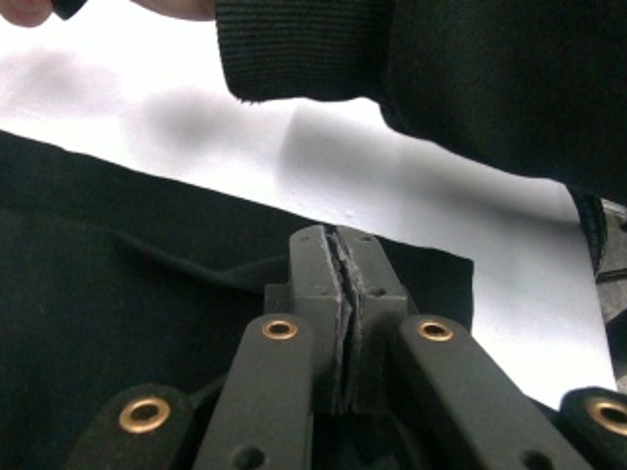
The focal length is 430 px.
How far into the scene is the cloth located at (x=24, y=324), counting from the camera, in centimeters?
Approximately 13.5 cm.
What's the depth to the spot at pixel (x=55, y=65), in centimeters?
Approximately 20.5 cm.
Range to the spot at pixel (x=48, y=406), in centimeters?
Approximately 12.4 cm.
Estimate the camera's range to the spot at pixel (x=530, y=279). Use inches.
Approximately 7.8 in.
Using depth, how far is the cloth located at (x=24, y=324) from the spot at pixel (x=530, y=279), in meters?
Approximately 0.205 m.
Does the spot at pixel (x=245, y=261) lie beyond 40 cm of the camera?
No.
